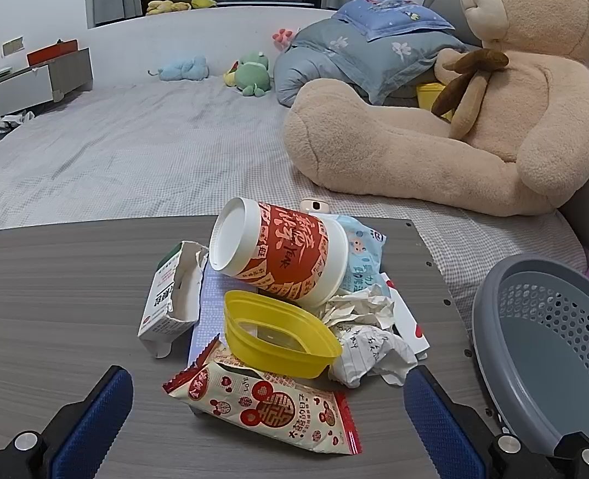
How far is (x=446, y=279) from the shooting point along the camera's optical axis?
52.3 cm

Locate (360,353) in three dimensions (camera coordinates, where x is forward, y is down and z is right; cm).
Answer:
(20.9, 7.4, 4.4)

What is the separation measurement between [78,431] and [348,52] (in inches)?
46.51

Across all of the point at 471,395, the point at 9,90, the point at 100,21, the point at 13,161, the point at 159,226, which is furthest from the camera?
the point at 100,21

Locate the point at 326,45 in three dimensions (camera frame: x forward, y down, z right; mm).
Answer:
(1076, -707, 126)

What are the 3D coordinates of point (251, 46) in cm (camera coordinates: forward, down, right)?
(153.9, -100.7, -20.0)

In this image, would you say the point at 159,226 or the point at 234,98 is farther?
the point at 234,98

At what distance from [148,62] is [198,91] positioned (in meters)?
0.543

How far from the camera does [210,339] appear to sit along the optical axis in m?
0.209

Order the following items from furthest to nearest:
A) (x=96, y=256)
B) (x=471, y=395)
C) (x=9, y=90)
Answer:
(x=9, y=90) → (x=96, y=256) → (x=471, y=395)

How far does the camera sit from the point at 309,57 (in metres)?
1.054

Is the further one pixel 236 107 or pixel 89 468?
pixel 236 107

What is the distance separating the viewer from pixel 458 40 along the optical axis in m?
0.934

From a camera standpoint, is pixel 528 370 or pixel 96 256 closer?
pixel 96 256

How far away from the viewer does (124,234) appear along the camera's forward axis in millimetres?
342

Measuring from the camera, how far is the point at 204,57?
1.530 m

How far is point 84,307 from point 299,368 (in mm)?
210

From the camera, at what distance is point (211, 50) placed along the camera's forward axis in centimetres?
152.6

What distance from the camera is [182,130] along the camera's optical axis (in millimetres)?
890

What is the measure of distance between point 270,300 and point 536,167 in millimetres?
506

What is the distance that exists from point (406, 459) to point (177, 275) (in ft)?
0.668

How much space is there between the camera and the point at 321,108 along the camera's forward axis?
553 mm

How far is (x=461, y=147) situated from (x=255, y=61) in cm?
102.4
